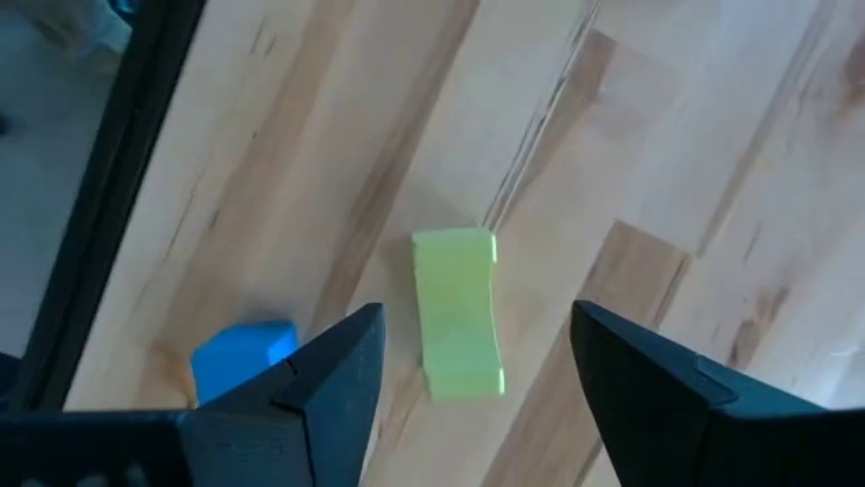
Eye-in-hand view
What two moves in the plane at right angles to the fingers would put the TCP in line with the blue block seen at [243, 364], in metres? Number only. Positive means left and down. [0.081, 0.039]
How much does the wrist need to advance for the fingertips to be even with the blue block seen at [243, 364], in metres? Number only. 0.035
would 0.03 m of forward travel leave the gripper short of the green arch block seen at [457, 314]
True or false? True
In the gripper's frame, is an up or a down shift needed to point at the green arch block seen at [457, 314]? down
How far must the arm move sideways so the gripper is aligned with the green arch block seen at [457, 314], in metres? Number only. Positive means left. 0.004
